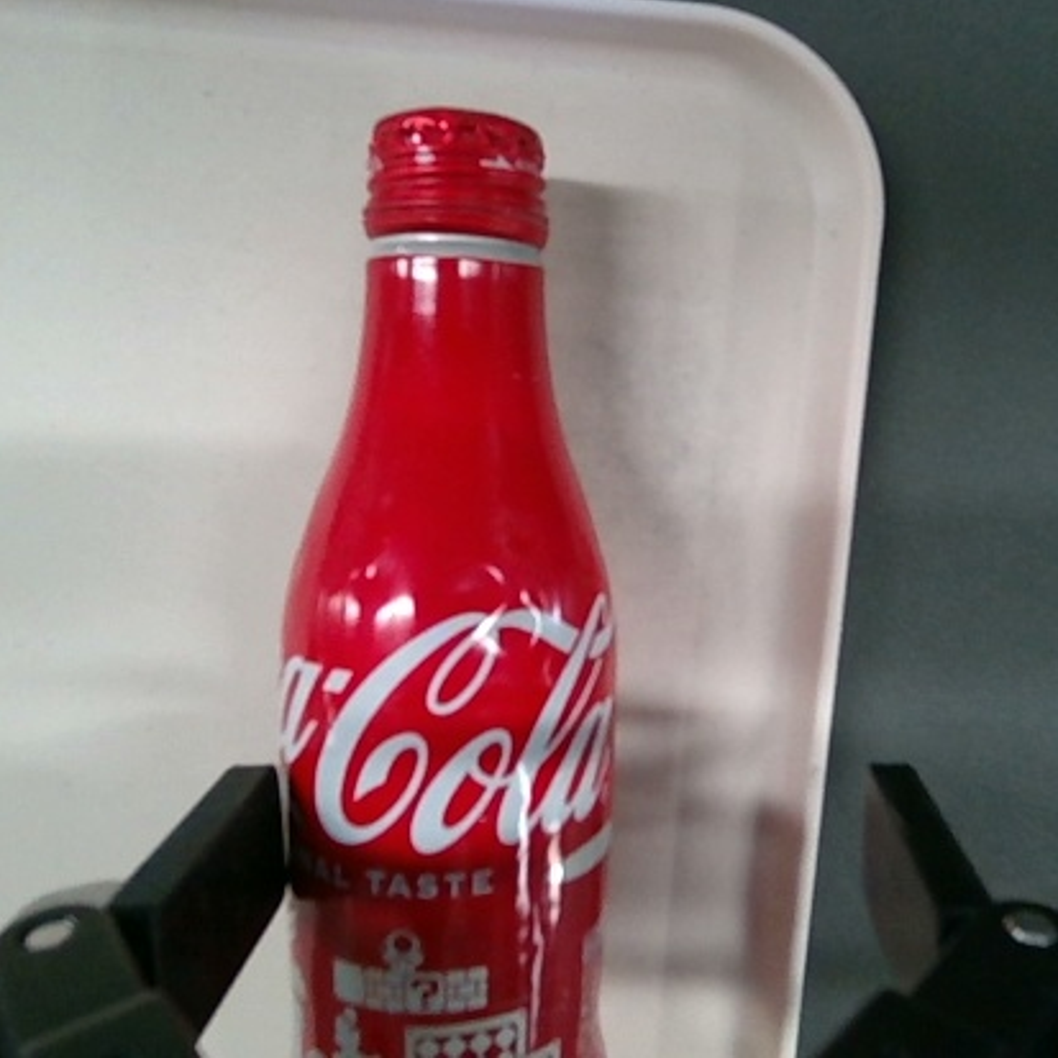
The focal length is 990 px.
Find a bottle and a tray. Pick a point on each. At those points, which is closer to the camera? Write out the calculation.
Bottle: pixel (449, 616), depth ≈ 13.0 cm
Tray: pixel (80, 160), depth ≈ 18.3 cm
Compare the depths: 13.0 < 18.3
Closer to the camera: bottle
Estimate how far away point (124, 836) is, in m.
0.19
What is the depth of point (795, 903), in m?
0.19
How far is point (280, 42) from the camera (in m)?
0.18
